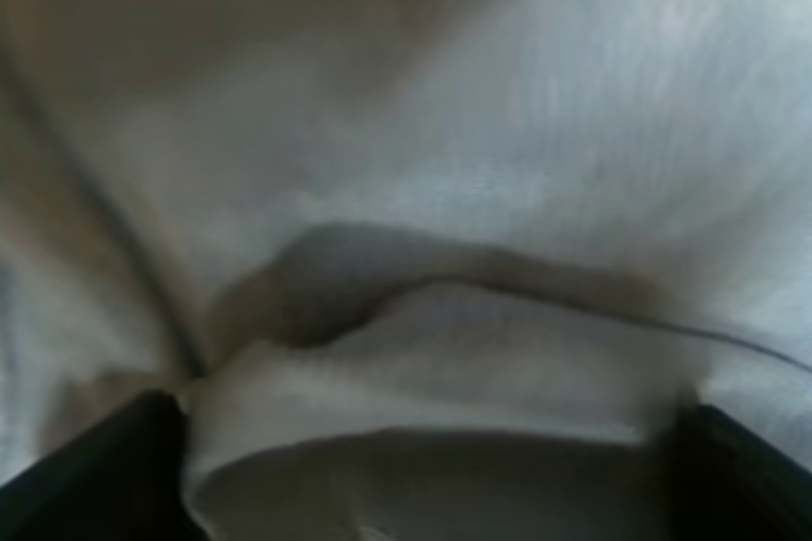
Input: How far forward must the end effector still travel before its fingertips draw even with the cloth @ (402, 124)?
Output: 1.0 cm
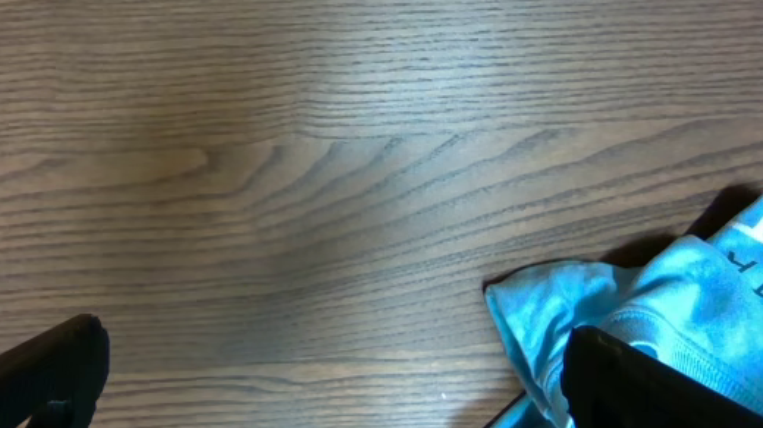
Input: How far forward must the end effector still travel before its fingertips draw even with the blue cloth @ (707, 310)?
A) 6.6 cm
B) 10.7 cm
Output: B) 10.7 cm
